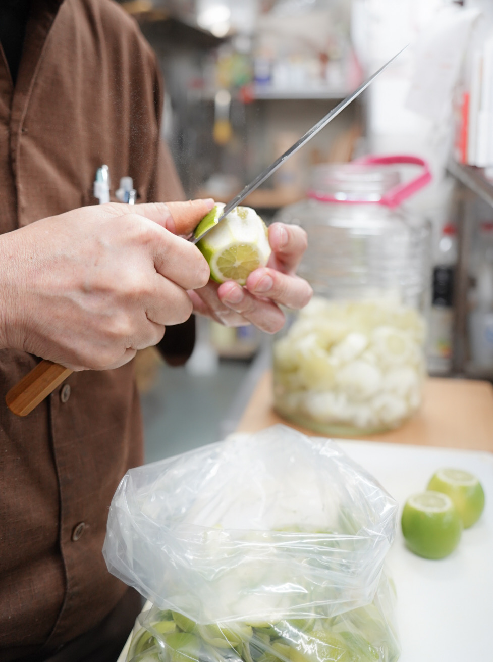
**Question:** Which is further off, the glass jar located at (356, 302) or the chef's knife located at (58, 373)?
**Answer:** The glass jar is the farther one.

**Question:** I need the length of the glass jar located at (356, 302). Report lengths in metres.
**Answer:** Estimated 0.311 metres.

